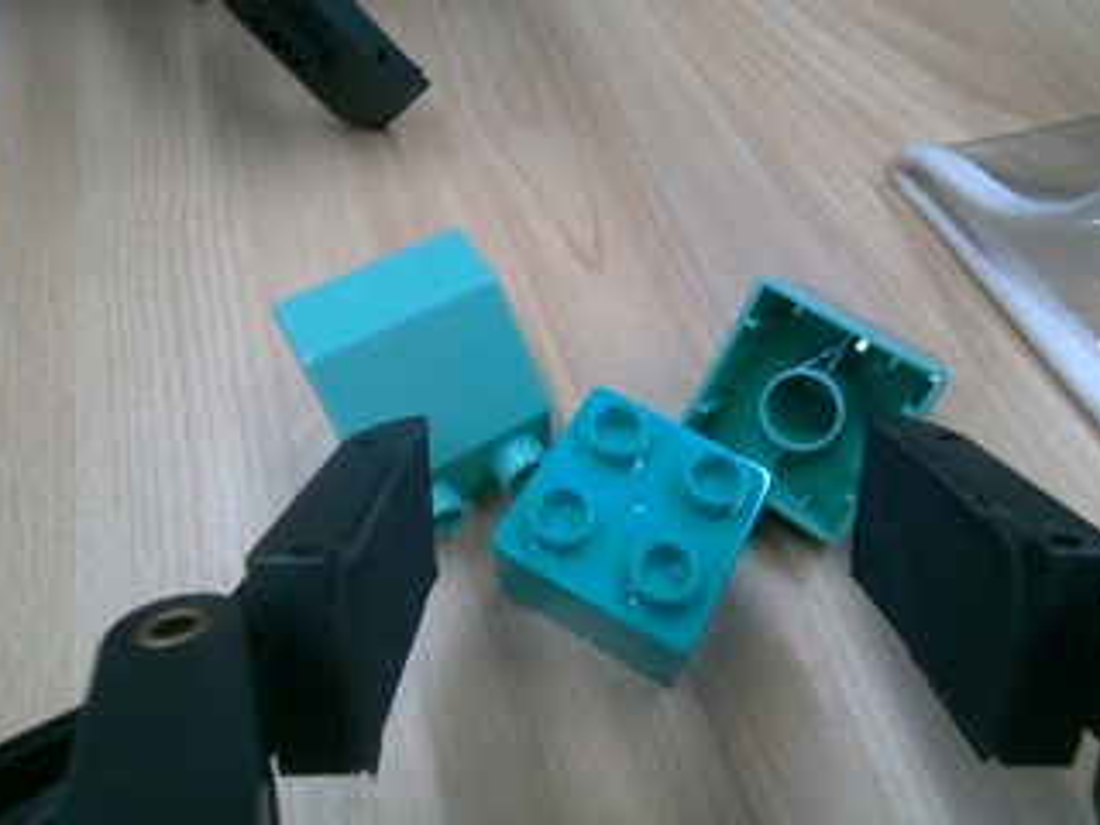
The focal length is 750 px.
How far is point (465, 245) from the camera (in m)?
0.118
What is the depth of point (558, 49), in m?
0.200
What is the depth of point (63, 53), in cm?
19.3
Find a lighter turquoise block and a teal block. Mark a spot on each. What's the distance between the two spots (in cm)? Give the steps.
Lighter turquoise block: pixel (403, 338), depth: about 11.0 cm
Teal block: pixel (623, 531), depth: about 10.6 cm
Gap across the image: about 4.2 cm
Depth gap = 11.0 - 10.6 = 0.4 cm
Total distance = sqrt(gap across the image^2 + depth gap^2) = sqrt(4.2^2 + 0.4^2) = 4.2 cm
